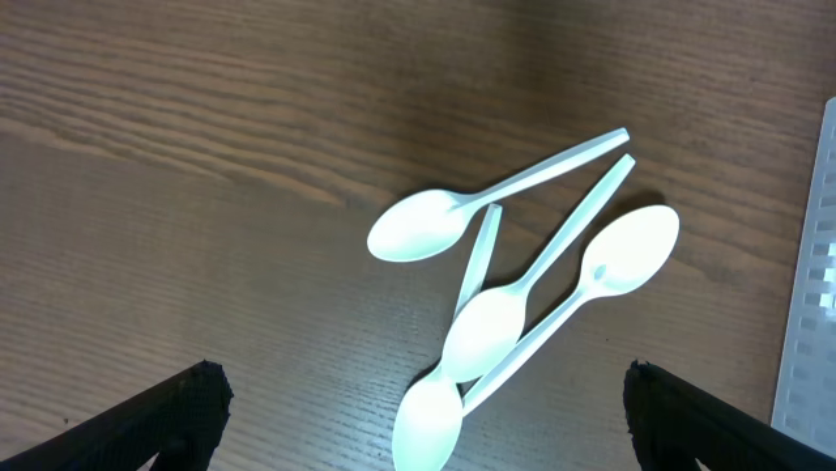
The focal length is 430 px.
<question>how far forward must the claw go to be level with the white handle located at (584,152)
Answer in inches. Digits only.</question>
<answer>7.1</answer>
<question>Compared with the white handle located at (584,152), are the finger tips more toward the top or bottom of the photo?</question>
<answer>bottom</answer>
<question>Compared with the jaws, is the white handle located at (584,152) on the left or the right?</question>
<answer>right</answer>
